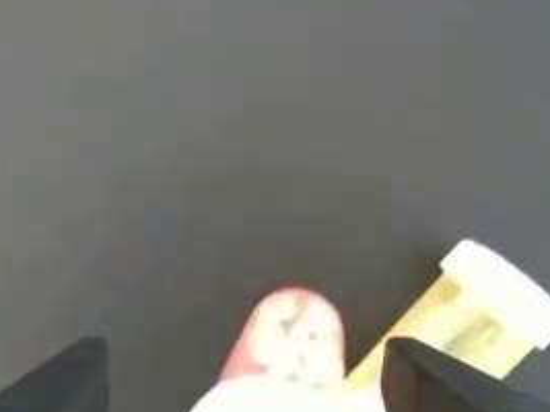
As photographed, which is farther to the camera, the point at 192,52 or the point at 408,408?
the point at 192,52

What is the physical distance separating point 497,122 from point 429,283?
0.041 metres

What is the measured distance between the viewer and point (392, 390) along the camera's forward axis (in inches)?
3.96

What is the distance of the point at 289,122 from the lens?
159 millimetres

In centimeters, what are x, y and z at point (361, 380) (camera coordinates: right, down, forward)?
(1.9, 3.9, 15.0)

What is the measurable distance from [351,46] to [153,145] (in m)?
0.051

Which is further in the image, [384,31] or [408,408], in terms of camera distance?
[384,31]

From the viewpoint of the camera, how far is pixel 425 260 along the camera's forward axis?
161mm

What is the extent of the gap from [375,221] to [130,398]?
71 millimetres

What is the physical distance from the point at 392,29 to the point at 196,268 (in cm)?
7.2

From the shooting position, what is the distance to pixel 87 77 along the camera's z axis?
154 millimetres

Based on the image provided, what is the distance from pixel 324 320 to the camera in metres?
0.151

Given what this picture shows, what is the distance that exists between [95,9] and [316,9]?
5.1 centimetres

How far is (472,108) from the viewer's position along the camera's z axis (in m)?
0.165

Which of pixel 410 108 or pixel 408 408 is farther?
pixel 410 108

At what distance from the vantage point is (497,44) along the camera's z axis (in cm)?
16.6

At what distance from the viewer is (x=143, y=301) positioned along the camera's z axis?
6.01 inches

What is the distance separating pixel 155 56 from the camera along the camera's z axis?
0.156 meters

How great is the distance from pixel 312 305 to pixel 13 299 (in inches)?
2.73

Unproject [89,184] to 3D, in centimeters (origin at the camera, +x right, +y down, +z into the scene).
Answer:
(-4.4, -0.5, 15.3)

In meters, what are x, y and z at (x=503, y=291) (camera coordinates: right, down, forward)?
(0.045, 0.018, 0.141)
